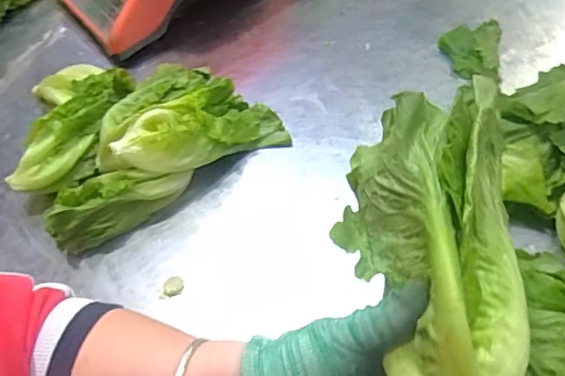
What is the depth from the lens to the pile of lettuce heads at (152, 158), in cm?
64.5
